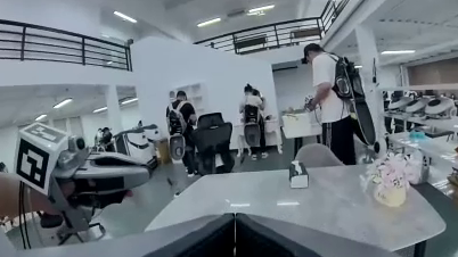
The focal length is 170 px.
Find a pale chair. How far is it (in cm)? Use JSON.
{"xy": [318, 156], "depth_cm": 127.2}
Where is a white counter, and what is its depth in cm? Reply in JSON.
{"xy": [333, 213], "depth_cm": 58.3}
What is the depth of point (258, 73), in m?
3.857
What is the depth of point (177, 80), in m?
4.135
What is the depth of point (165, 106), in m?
4.319
